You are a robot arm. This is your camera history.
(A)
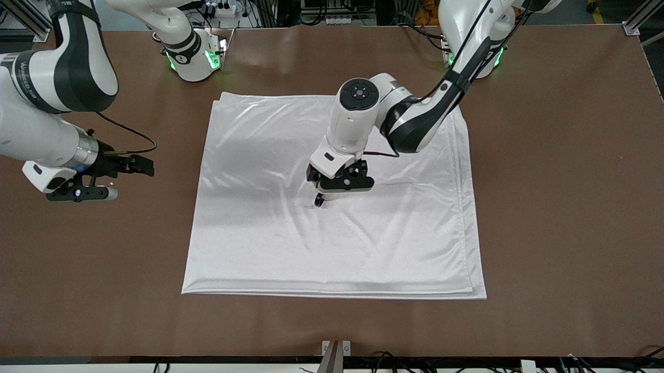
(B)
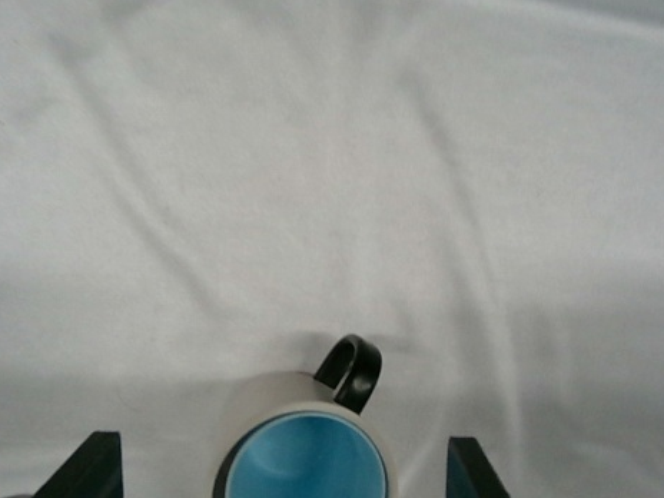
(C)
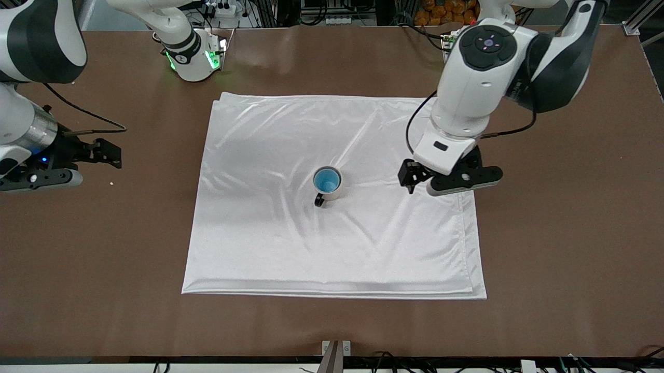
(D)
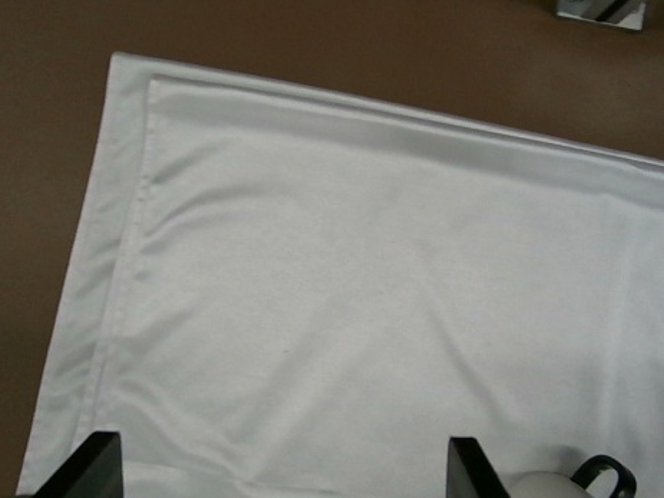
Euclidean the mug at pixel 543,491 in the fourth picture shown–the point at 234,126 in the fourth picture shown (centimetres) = 42
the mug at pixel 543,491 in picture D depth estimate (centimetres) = 46
